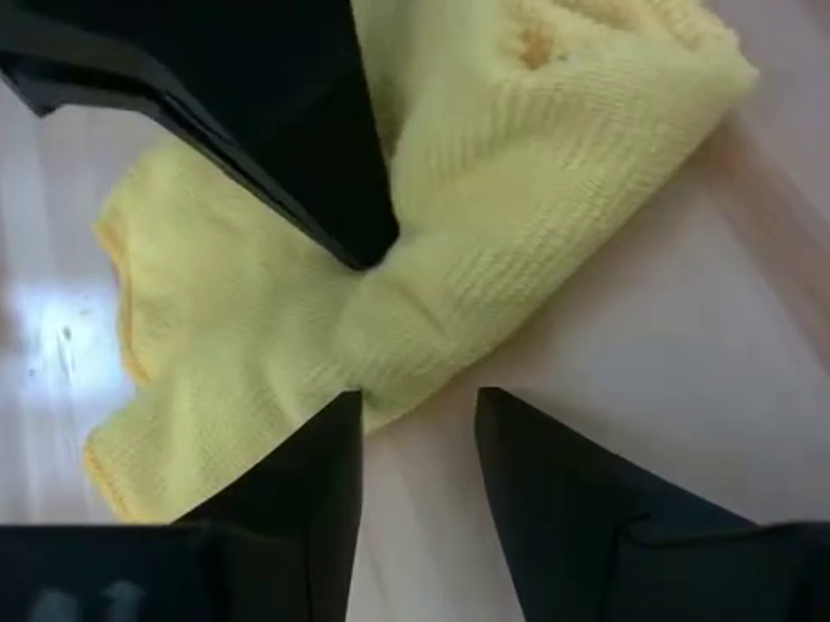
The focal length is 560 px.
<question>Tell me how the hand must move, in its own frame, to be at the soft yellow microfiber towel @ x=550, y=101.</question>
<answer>2.0 centimetres to the right, 5.7 centimetres up and 0.0 centimetres back.</answer>
